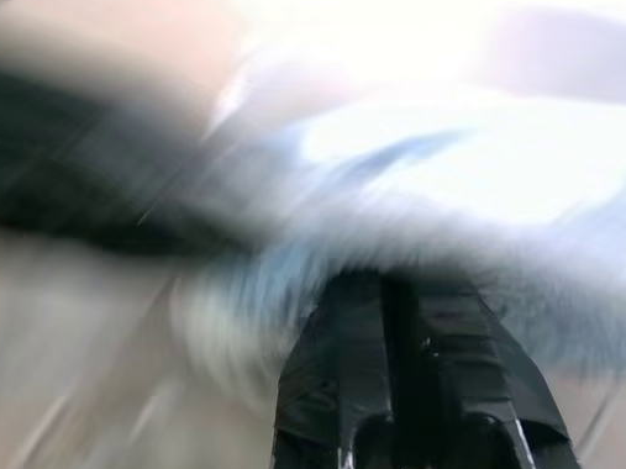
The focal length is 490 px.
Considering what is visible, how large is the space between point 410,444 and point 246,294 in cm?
3.3

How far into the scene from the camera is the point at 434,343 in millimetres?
60

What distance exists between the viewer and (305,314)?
0.241ft

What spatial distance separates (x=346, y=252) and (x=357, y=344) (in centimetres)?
1.4

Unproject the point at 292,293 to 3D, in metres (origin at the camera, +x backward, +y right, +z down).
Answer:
(-0.074, -0.003, 0.009)

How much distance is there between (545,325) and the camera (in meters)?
0.074

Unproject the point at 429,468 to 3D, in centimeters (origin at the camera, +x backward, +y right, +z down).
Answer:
(-6.2, 1.5, 3.0)

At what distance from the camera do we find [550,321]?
0.241ft

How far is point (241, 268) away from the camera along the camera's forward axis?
0.255 ft

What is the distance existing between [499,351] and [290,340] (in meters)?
0.032

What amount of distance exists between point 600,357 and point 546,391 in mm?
22

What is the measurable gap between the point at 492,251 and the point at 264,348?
0.041 meters

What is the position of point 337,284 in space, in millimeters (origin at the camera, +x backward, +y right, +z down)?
(-67, 3, 7)

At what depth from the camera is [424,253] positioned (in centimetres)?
6.8

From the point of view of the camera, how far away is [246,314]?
0.081 m

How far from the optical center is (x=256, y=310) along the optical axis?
0.079 metres

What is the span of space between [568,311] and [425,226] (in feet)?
0.087

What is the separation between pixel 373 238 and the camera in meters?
0.069
